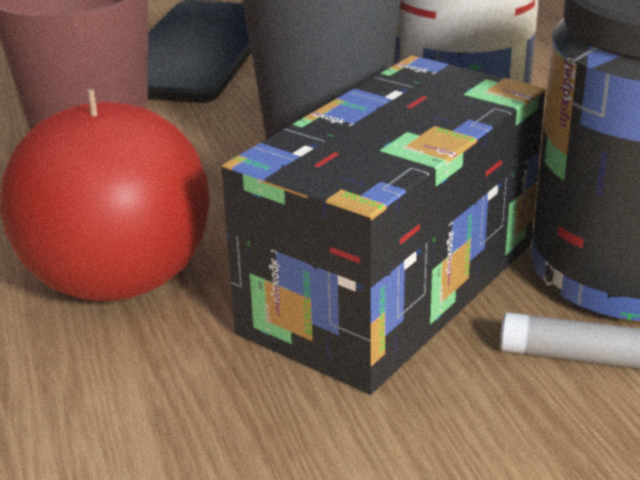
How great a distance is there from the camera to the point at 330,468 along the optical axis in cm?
34.9

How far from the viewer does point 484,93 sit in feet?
1.38

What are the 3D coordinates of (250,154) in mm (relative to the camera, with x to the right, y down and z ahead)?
(-25, -31, 380)

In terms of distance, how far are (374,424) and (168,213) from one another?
4.41 inches

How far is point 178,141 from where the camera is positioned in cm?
41.6

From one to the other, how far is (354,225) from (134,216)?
0.09 m

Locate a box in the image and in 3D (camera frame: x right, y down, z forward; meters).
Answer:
[381,216], at (0.020, -0.008, 0.346)

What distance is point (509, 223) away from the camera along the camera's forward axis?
0.44 metres

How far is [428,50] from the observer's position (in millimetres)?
518

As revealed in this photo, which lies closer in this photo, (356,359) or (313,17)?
(356,359)

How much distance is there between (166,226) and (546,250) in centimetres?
15.1

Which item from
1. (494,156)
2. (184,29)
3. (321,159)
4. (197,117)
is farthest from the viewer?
(184,29)

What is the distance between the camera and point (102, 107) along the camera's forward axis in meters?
0.42

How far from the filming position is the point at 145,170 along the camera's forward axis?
39.6 cm

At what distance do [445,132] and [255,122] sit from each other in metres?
0.21

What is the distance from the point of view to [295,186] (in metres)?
0.36

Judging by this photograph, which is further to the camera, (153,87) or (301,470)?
(153,87)

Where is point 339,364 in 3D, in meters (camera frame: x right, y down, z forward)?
(0.007, 0.045, 0.382)
